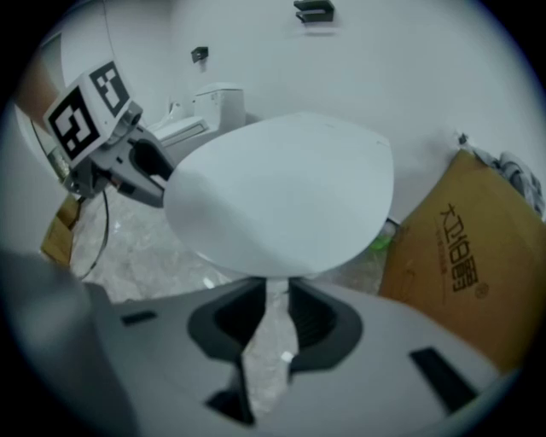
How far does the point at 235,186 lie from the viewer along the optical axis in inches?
6.08

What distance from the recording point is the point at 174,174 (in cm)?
16.5

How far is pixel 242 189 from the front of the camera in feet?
0.499

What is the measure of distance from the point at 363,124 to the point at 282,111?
506 mm

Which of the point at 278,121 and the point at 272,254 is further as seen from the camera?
the point at 278,121

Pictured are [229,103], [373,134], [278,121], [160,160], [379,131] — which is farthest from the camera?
[229,103]

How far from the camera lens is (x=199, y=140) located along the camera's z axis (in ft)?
2.019

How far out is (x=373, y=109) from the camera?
0.418 meters

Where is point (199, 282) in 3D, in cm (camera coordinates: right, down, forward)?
(-34.3, 30.7, 49.2)

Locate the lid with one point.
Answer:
(282, 197)

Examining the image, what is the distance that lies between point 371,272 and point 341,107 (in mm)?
883

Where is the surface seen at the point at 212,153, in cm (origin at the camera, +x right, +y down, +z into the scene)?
(-11.0, -10.8, 20.1)

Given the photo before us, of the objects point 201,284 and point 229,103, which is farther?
point 229,103

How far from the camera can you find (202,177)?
16.0 centimetres

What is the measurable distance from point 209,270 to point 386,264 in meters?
0.936

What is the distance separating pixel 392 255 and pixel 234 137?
0.898 m

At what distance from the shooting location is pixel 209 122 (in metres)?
0.698

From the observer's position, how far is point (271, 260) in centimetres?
11.4
